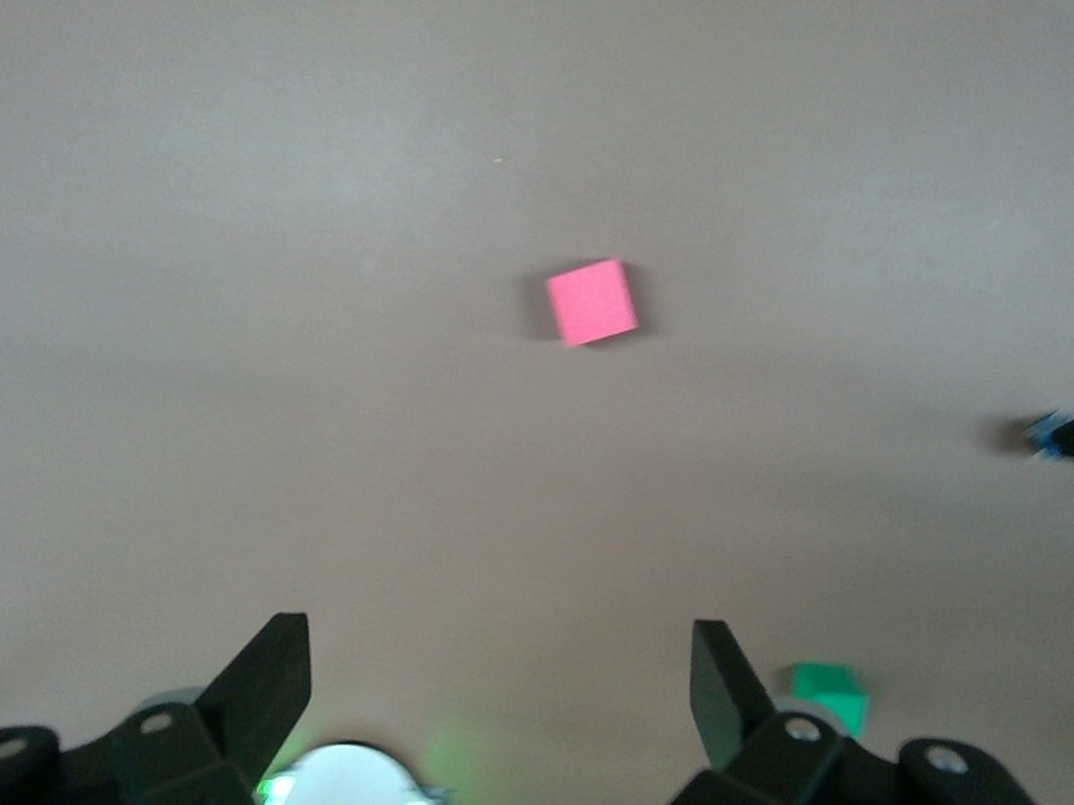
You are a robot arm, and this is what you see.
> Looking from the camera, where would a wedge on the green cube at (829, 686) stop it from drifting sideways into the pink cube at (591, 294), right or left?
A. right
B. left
B.
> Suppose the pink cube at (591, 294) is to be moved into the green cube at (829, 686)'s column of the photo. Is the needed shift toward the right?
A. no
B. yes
B.
